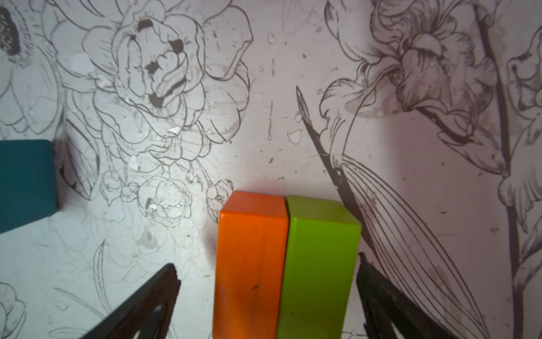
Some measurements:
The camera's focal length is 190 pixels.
**Would the gripper be moving toward the green brick near column 324, row 232 if it traveled left? Answer yes or no.**
No

**So if the green brick near column 324, row 232 were to go to where the orange brick near column 253, row 220 is, what's that move in the camera's left/right, up/down and forward/back? Round it.**
Left: 0.03 meters, up: 0.00 meters and forward: 0.00 meters

